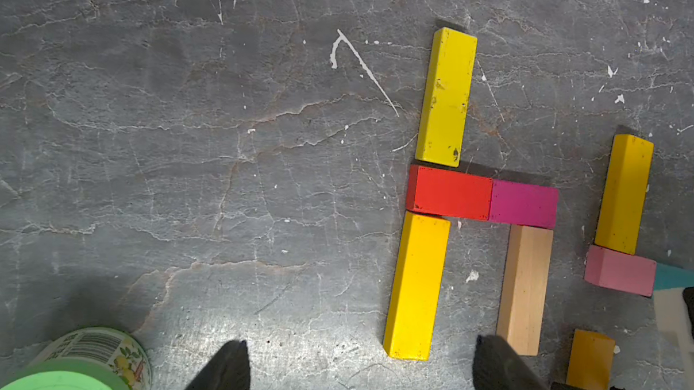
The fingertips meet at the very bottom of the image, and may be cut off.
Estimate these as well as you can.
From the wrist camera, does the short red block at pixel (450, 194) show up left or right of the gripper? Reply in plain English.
From what I can see, right.
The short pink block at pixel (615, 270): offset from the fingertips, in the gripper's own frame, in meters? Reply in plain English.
You'd move 0.204 meters right, 0.136 meters down and 0.174 meters forward.
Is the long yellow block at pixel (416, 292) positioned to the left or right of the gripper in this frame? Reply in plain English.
Confirmed: right.
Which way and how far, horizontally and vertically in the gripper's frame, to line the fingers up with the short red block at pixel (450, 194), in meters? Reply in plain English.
Aligning the claw with the short red block at pixel (450, 194) in the tool frame takes 0.061 meters right and 0.059 meters down.
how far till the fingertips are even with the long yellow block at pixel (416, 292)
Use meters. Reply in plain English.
Looks like 0.130 meters.
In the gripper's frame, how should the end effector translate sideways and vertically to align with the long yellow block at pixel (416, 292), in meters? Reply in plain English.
You'd move 0.036 meters right and 0.111 meters down.
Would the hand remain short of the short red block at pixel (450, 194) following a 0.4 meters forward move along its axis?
Nope
